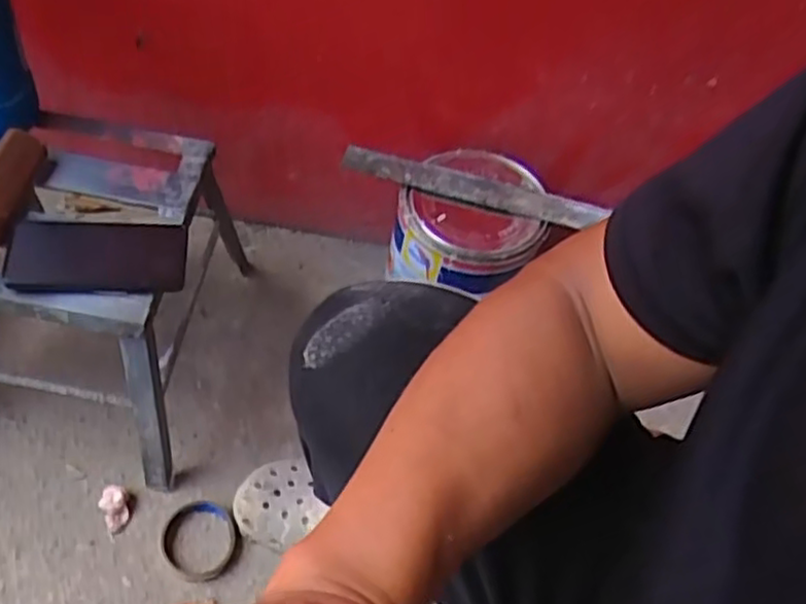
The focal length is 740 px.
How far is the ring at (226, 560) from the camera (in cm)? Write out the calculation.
Edge pixels: (201, 499), (201, 582)
True size ≈ 9.0 cm
Apparent size = 582 - 499 = 83 px
Distance = focal length × true size / apparent size = 740 × 9.0 / 83 = 80.2 cm
